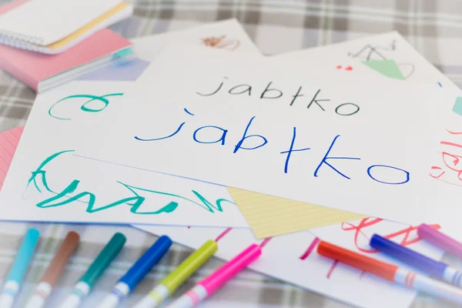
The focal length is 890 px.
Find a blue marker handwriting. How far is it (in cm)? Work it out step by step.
Location: (289, 152)
Edges: (136, 135), (409, 175)
Apparent size = √((409 - 136)² + (175 - 135)²) = 276 px
Real size ≈ 23.0 cm
Depth = focal length × real size / apparent size = 890 × 23.0 / 276 = 74.2 cm
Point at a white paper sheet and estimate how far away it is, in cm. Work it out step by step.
Location: (282, 134)
Edges: (122, 106), (426, 159)
Apparent size = √((426 - 122)² + (159 - 106)²) = 309 px
Real size ≈ 26.3 cm
Depth = focal length × real size / apparent size = 890 × 26.3 / 309 = 75.8 cm
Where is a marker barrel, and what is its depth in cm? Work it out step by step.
Location: (357, 260)
Edges: (318, 246), (394, 274)
Apparent size = √((394 - 318)² + (274 - 246)²) = 81 px
Real size ≈ 5.8 cm
Depth = focal length × real size / apparent size = 890 × 5.8 / 81 = 63.7 cm
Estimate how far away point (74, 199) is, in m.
0.686
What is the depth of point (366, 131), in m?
0.755
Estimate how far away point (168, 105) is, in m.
0.791
